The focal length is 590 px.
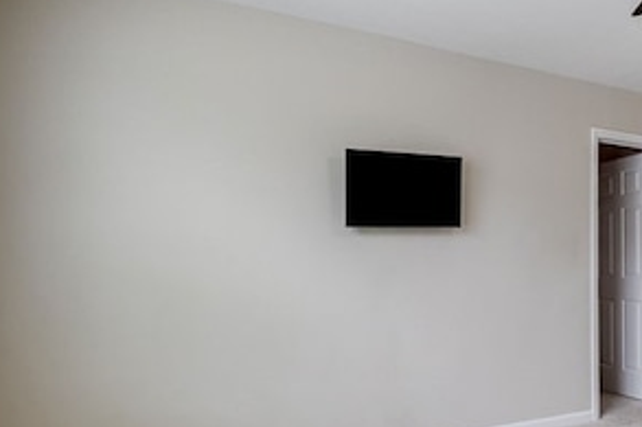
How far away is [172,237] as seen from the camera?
318 centimetres

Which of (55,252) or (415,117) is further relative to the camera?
(415,117)

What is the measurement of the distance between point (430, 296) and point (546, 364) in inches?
42.0

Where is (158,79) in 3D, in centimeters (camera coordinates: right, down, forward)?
(-74, -64, 325)

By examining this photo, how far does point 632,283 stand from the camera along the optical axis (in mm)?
4562

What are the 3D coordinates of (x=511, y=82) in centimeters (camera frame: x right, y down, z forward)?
(131, -90, 390)

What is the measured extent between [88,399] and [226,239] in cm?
97

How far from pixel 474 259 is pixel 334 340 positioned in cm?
106

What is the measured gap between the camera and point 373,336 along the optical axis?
3434mm

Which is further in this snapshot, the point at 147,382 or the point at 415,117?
the point at 415,117

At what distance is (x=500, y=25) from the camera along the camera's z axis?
3310 millimetres

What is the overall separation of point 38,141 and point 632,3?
2940mm

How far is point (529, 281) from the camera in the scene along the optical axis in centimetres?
382

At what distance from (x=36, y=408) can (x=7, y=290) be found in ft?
1.78

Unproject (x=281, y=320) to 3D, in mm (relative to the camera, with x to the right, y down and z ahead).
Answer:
(-184, 593, 3288)

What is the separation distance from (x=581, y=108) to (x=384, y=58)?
1.59 metres

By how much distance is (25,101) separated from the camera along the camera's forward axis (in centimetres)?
308

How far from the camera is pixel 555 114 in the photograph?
4.01 m

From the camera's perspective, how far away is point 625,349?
462 cm

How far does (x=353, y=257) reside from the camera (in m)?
3.45
